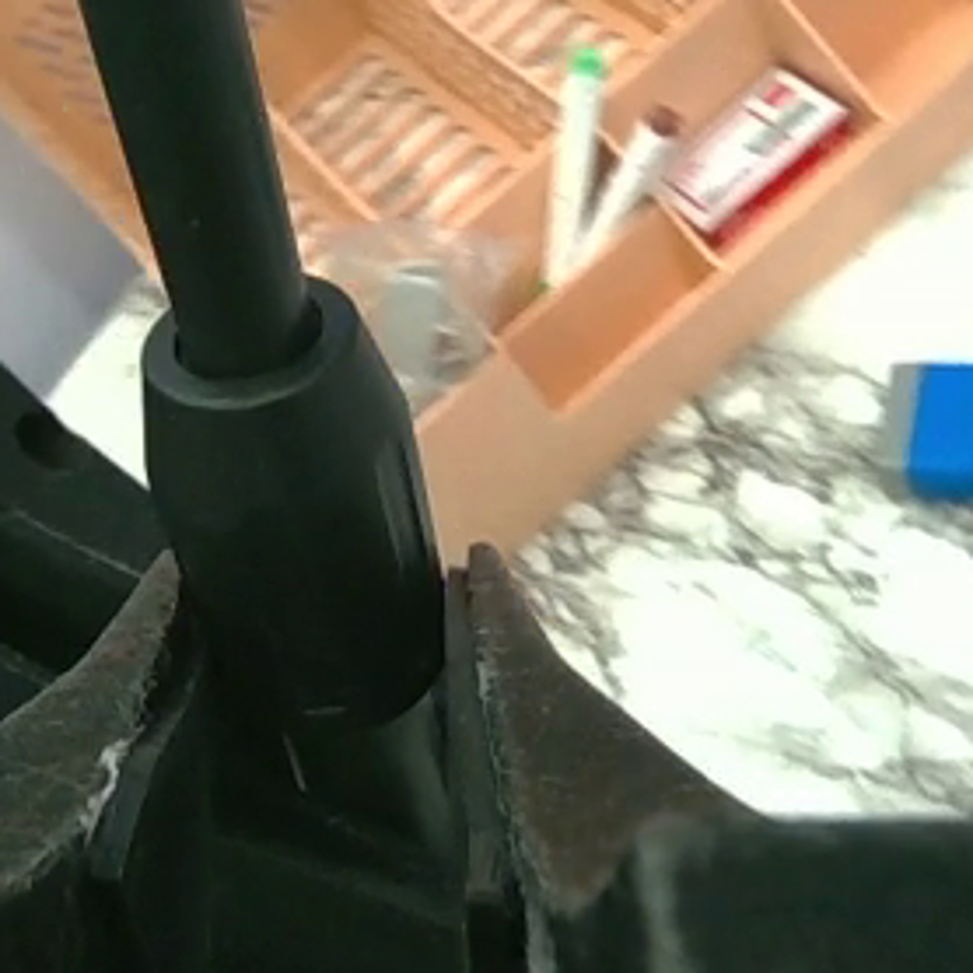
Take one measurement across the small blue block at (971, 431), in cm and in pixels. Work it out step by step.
Physical size ≈ 4.3 cm
Edge pixels: (971, 365), (971, 498)
Size in the image = 498 - 365 = 133 px
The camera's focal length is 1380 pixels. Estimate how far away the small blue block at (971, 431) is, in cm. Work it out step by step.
Depth = focal length * physical size / size in the image = 1380 * 4.3 / 133 = 44.6 cm
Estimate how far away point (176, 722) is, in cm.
9.7
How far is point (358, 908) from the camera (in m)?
0.147
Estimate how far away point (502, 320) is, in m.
0.516
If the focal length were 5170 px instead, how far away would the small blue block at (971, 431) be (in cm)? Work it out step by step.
Depth = focal length * physical size / size in the image = 5170 * 4.3 / 133 = 167.2 cm
